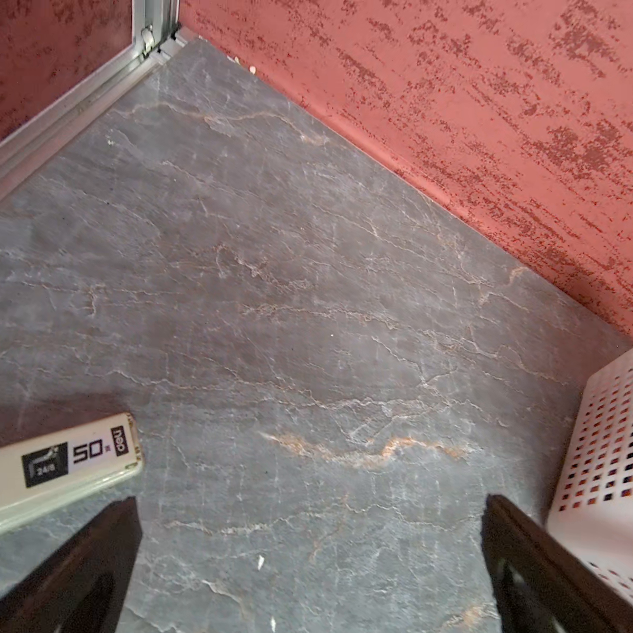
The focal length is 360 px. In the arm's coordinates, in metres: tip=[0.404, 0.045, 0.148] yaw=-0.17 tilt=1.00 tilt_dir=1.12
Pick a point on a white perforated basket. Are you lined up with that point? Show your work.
White perforated basket: pixel (612, 510)
Going straight down, the gripper lands at: (214, 512)
Offset right in the image ≈ 0.252 m
Offset up in the image ≈ 0.001 m
Image right, in the arm's axes = (cos(yaw), sin(yaw)) = (cos(-0.17), sin(-0.17)) = (0.986, -0.169)
Image up, in the arm's axes = (-sin(yaw), cos(yaw)) = (0.169, 0.986)
Move = offset right × image right + offset up × image up = 0.252 × (0.986, -0.169) + 0.001 × (0.169, 0.986) = (0.249, -0.042) m
New position = tip + move = (0.404, 0.045) + (0.249, -0.042) = (0.653, 0.003) m
Length of the move = √(0.249² + (-0.042)²) = 0.253 m
Lined up (within 0.02 m)? 0.253 ≥ 0.02, so no
